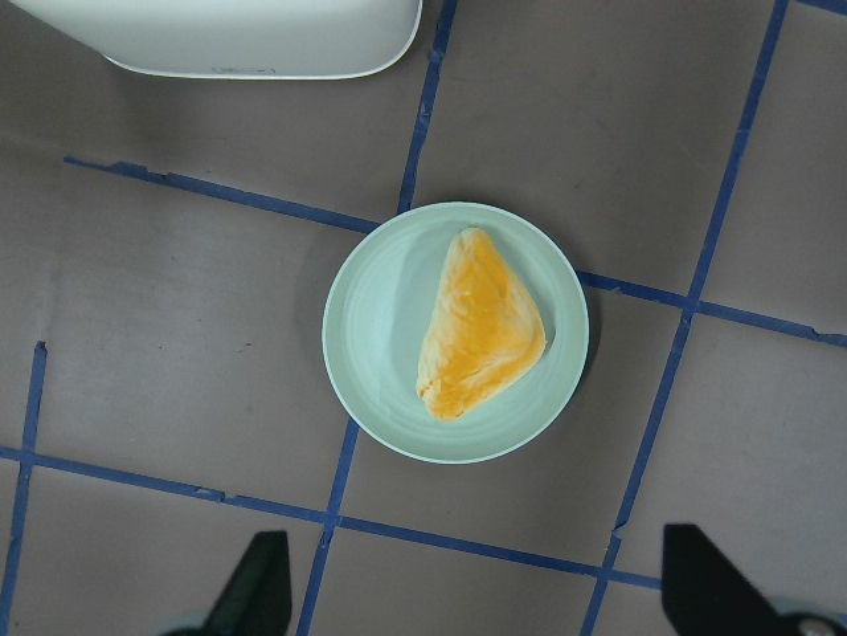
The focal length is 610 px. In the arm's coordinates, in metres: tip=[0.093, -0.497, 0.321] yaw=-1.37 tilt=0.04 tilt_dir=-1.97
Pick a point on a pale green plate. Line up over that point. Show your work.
Pale green plate: at (372, 330)
Spot straight below the gripper: (430, 352)
Gap right in the picture ≈ -0.043 m
Gap up in the picture ≈ 0.013 m
Picture right, in the arm's axes = (cos(yaw), sin(yaw)) = (cos(-1.37), sin(-1.37)) = (0.199, -0.980)
Picture up, in the arm's axes = (-sin(yaw), cos(yaw)) = (0.980, 0.199)
Move = gap right * picture right + gap up * picture up = -0.043 * (0.199, -0.980) + 0.013 * (0.980, 0.199) = (0.004, 0.045) m
New position = tip + move = (0.093, -0.497) + (0.004, 0.045) = (0.097, -0.452) m
Distance to move = sqrt(0.004^2 + 0.045^2) = 0.045 m
Lined up before the move (within 0.02 m)? 0.045 >= 0.02, so no
